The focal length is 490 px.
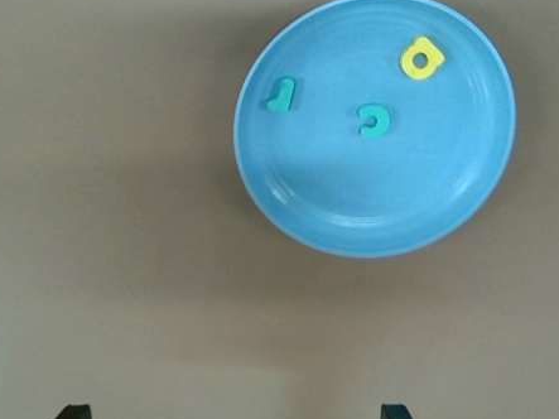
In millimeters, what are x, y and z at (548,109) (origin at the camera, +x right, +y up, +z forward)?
(194, 72, 359)

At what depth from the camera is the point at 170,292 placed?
46.3 centimetres

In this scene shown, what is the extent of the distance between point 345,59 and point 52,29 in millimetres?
212

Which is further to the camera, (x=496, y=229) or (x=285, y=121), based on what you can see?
(x=496, y=229)

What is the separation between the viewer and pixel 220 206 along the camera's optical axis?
41.5 cm

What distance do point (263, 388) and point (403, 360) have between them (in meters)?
0.151

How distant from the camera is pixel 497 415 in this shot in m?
0.515

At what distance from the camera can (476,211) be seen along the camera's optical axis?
1.320 feet

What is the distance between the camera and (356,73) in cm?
35.2

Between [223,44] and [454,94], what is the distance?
0.550 feet

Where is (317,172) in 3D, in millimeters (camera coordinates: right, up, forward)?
(29, 29, 387)

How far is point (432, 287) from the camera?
0.440 metres

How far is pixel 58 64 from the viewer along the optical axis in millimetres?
366

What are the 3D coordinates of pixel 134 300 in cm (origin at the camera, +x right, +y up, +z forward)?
(-14.2, -8.9, 47.1)

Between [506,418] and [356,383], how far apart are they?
0.169 meters

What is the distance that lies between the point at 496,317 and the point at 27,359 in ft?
1.601

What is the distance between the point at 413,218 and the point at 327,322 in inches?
5.51

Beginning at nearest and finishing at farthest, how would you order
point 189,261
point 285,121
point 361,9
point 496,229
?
point 361,9
point 285,121
point 496,229
point 189,261

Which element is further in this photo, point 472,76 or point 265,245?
point 265,245

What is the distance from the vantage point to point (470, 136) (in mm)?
362

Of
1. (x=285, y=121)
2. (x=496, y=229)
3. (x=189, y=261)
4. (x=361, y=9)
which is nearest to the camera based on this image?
(x=361, y=9)

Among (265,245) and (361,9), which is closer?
(361,9)

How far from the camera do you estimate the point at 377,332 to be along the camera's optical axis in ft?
1.540
